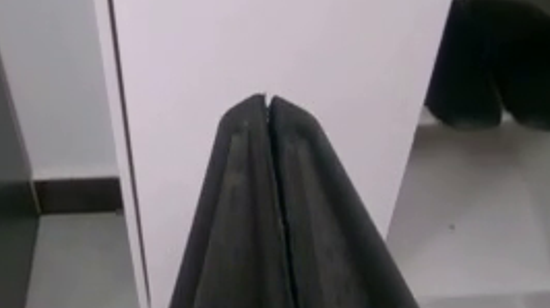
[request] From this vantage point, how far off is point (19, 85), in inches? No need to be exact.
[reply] about 33 in
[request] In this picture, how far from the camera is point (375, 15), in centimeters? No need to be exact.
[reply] about 49 cm
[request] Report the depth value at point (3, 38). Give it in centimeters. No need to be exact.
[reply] about 79 cm
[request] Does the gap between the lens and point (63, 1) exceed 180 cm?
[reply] no
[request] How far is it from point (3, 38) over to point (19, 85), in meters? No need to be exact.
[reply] about 0.07 m
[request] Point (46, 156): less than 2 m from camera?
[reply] yes
